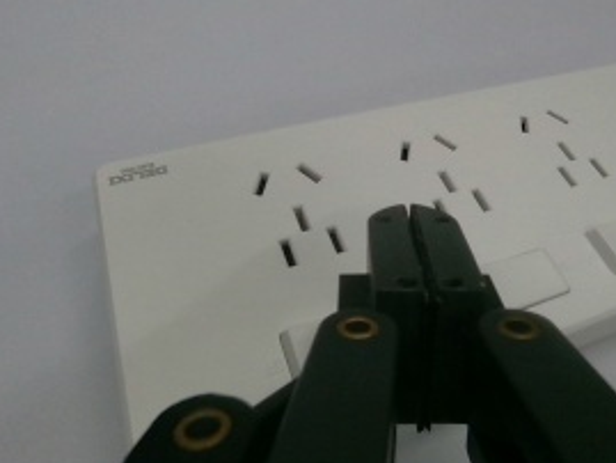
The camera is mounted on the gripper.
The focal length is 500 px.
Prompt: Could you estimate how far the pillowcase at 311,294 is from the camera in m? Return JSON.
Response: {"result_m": null}

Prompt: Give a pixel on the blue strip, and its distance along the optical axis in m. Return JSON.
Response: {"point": null, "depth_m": null}

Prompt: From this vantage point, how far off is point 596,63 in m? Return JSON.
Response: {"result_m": 0.216}

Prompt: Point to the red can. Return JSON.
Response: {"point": null}

